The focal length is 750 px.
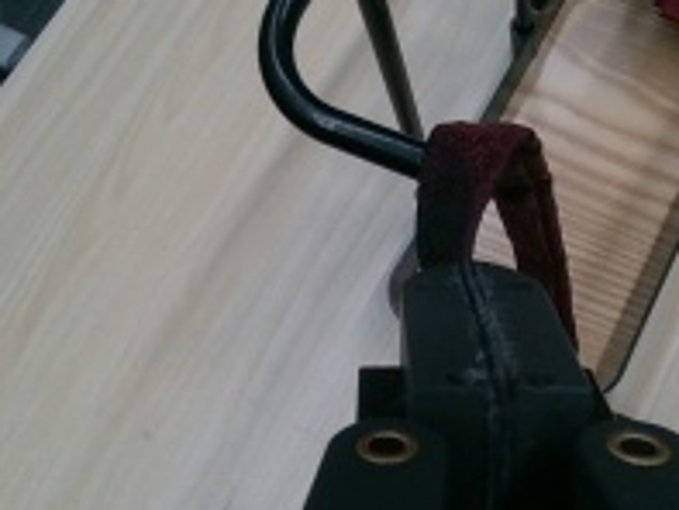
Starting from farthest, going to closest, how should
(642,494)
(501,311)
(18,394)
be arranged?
(18,394), (501,311), (642,494)

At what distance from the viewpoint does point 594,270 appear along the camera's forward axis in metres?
0.306

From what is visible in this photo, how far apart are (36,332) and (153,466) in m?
0.098

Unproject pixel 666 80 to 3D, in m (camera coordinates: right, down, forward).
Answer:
(0.147, -0.078, 0.327)

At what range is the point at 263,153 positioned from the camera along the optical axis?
384 millimetres

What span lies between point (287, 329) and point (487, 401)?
0.269 m

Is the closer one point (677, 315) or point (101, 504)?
point (677, 315)

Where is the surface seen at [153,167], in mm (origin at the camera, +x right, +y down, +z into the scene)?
(-96, -45, 400)

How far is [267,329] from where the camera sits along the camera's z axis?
0.349 meters

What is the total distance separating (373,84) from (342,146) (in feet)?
0.778

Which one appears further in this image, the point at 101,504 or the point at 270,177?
the point at 270,177

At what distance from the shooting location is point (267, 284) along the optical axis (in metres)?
0.357

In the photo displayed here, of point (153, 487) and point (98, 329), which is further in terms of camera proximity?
point (98, 329)

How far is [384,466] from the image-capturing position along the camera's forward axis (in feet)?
0.232

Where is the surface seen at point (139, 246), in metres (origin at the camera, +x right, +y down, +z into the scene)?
(-0.099, -0.004, 0.385)

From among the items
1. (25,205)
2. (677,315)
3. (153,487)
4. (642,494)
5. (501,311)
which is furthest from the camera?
(25,205)

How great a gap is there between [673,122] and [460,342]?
272 mm

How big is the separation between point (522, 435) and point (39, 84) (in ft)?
1.399

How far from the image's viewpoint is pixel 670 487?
66 millimetres

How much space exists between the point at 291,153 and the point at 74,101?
5.44 inches

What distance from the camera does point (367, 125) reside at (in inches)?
5.94

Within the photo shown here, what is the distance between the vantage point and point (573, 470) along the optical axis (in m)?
0.074

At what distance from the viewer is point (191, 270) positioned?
371 mm
